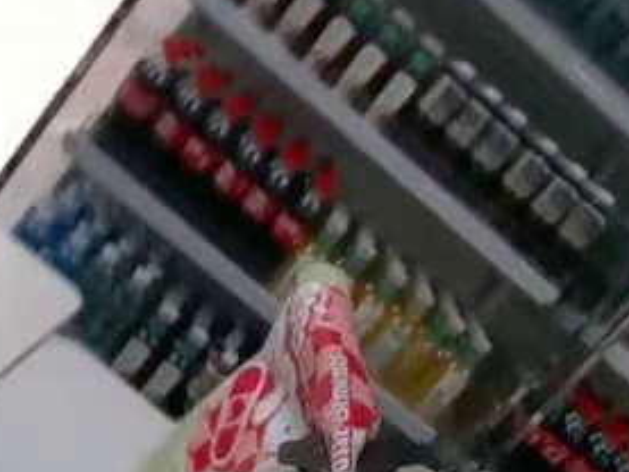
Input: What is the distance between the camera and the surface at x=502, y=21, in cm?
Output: 141.5cm
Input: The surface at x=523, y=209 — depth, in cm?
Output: 143.5cm
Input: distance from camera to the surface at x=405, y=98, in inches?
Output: 54.5in
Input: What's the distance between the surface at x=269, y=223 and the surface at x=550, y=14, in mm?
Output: 646mm
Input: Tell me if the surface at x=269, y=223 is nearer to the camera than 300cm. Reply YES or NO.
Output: YES
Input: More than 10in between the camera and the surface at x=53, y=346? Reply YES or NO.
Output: YES
